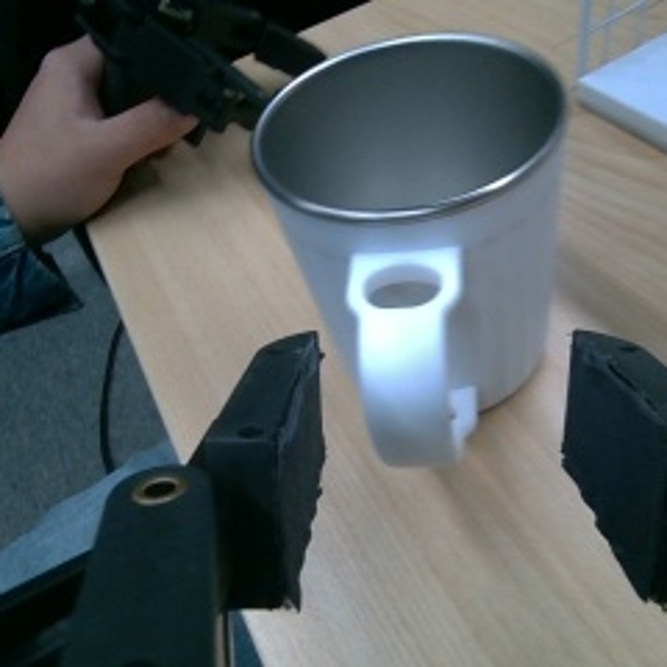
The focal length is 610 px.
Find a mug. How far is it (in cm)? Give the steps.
Location: (409, 137)
Endpoints: (373, 44), (519, 384)
Span in the image = sqrt((519 - 373)^2 + (384 - 44)^2) = 370 px
Physical span ≈ 11.9 cm
Distance = focal length * physical span / span in the image = 610 * 11.9 / 370 = 19.6 cm
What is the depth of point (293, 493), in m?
0.079
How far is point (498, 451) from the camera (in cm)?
20.7
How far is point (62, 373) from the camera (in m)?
1.215
